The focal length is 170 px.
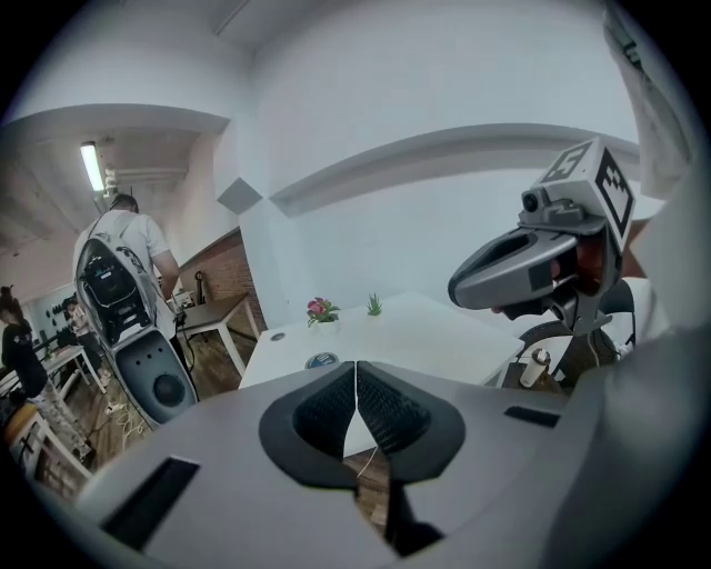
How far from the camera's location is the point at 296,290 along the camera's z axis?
46.65 inches

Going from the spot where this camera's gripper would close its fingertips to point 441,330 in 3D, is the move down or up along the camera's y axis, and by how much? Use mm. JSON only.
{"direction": "down", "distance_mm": 109}

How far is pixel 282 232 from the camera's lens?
1097 mm

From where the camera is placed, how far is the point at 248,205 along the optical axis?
1.038 m

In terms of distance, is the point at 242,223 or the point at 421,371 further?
the point at 242,223

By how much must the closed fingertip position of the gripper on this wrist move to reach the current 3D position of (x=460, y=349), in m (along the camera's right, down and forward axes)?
(0.286, 0.135, 0.296)

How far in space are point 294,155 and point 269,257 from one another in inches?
26.61

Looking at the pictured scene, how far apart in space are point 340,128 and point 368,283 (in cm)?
86.9

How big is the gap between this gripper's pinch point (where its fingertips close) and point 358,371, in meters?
0.011

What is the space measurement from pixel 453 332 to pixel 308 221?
40.99 inches

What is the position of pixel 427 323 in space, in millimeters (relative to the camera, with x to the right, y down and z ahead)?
(261, 152, 572)

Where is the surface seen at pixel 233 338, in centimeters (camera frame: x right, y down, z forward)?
(-190.2, 88.7, 223.8)

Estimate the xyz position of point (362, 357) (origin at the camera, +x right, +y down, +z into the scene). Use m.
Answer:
(0.023, 0.223, 0.473)

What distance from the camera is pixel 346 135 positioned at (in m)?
0.659

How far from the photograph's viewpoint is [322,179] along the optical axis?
2.971ft

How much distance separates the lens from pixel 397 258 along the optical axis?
0.901m

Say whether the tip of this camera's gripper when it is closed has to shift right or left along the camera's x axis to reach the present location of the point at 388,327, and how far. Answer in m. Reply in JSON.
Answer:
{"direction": "right", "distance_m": 0.115}

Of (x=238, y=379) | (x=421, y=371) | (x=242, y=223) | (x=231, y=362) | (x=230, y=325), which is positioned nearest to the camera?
(x=421, y=371)

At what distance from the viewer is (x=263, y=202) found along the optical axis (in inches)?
38.22

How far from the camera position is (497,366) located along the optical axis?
0.311 m

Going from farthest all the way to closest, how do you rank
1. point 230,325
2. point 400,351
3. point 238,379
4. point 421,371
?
point 230,325, point 238,379, point 400,351, point 421,371

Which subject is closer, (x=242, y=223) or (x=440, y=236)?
(x=440, y=236)

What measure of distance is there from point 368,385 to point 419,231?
0.851 metres

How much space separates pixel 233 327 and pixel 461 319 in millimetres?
3043

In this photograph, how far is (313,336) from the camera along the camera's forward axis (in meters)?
0.628

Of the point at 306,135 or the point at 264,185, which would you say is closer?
the point at 306,135

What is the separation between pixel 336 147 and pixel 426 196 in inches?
19.99
